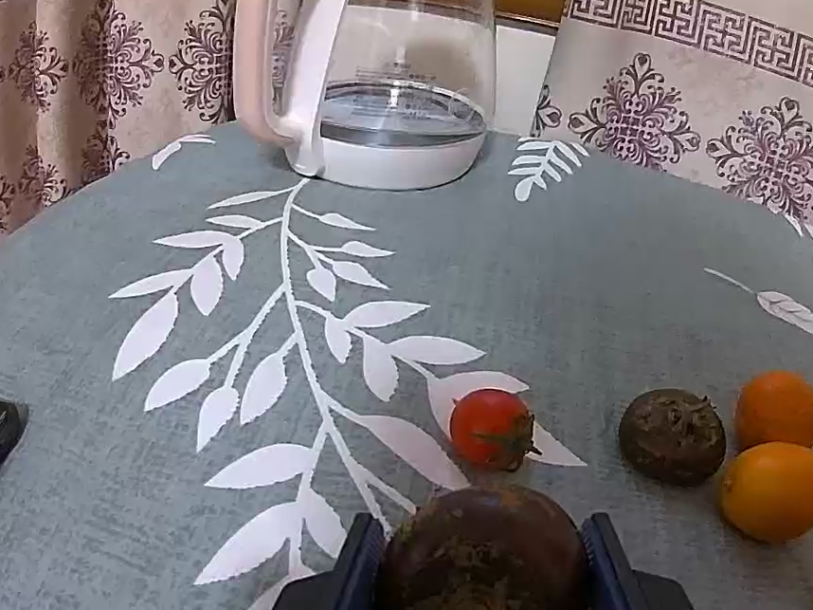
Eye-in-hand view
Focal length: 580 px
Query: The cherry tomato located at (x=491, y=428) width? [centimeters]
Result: roughly 2.7 centimeters
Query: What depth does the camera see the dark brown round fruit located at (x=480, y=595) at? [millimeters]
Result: roughly 99 millimeters
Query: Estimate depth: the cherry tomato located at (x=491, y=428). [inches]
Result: roughly 7.3 inches
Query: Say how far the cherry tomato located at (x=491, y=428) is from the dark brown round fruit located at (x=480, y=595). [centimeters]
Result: roughly 9.1 centimeters
